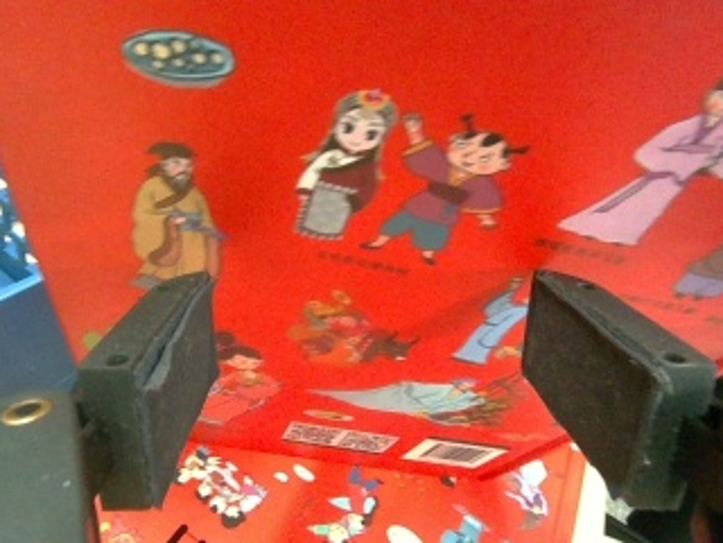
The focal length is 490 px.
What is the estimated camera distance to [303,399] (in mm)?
166

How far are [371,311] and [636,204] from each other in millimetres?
62

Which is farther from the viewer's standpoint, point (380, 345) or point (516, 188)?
point (380, 345)

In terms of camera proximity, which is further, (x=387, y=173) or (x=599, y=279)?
(x=599, y=279)

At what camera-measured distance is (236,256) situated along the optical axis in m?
0.110

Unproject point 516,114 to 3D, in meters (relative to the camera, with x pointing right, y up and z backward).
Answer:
(0.026, 0.026, -0.084)

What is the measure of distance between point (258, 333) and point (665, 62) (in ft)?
0.348

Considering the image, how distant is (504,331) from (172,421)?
0.092 m

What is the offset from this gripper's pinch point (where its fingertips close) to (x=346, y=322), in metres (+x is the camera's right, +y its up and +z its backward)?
(-0.005, -0.007, -0.018)

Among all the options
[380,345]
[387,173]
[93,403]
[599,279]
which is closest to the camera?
[93,403]

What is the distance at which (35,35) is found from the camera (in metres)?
0.069

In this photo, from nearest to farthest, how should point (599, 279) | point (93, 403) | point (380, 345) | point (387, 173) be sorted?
point (93, 403) → point (387, 173) → point (599, 279) → point (380, 345)

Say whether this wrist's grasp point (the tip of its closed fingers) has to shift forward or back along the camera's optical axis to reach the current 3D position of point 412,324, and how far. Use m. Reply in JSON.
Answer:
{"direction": "forward", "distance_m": 0.019}

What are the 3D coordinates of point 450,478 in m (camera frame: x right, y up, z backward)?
(0.040, -0.094, -0.225)

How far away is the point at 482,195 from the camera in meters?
0.098

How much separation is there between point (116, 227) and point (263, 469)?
0.440 feet

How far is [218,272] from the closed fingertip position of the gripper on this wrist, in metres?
0.036

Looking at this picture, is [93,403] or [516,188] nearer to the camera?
[93,403]

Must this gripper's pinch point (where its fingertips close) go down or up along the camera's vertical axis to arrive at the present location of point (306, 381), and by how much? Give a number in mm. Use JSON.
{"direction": "down", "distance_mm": 29}

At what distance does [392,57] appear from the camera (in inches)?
2.95

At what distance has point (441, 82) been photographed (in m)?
0.079

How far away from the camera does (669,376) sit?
6.7 cm

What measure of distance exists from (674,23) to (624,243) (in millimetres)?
48

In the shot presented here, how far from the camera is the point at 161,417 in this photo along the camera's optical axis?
69 mm

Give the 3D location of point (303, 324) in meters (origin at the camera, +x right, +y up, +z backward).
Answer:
(-0.016, -0.014, -0.132)

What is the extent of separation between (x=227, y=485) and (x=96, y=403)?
145mm

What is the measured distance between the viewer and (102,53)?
0.237 feet
